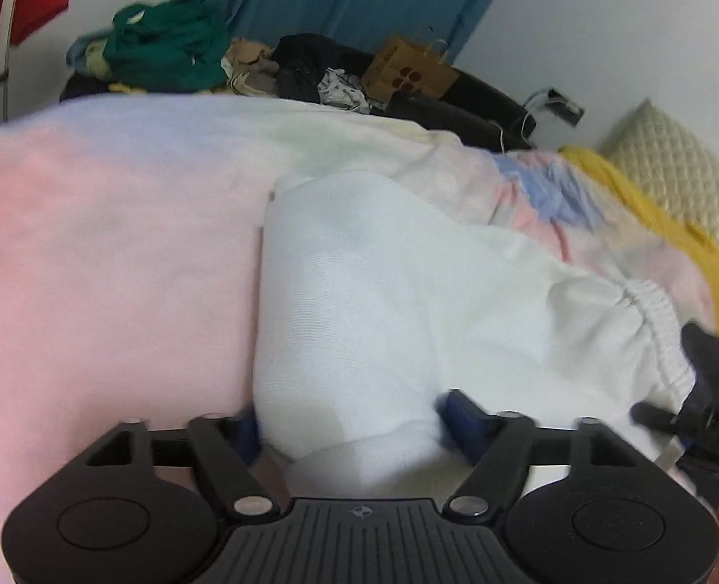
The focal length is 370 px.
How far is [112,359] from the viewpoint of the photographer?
134mm

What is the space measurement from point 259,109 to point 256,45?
3.579ft

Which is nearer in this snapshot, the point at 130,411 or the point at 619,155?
the point at 130,411

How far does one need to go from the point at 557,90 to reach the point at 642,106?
43.2 centimetres

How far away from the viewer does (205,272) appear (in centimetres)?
19.3

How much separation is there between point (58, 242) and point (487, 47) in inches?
81.28

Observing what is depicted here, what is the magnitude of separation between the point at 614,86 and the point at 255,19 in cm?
148.7

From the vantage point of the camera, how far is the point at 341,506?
2.39 inches

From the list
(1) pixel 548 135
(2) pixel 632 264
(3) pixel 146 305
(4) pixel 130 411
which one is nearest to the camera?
(4) pixel 130 411

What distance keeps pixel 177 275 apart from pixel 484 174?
0.504 meters

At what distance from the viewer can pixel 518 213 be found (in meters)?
0.508

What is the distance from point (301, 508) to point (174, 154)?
0.283 metres

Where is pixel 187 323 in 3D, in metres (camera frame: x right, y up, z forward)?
(-0.084, -0.014, 0.166)

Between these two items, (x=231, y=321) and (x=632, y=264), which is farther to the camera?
(x=632, y=264)

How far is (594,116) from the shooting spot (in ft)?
3.928

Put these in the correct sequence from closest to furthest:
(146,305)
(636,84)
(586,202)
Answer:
(146,305) < (586,202) < (636,84)

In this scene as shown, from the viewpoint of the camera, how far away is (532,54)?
4.468 ft

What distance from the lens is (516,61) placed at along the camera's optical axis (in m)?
1.441

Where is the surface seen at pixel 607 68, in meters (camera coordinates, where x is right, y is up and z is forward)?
(1.040, 0.976, 1.086)

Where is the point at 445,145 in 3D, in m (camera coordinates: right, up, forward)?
(0.136, 0.235, 0.546)

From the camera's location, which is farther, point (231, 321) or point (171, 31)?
point (171, 31)

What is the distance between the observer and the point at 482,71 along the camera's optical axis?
161.0 centimetres

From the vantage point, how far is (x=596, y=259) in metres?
0.514
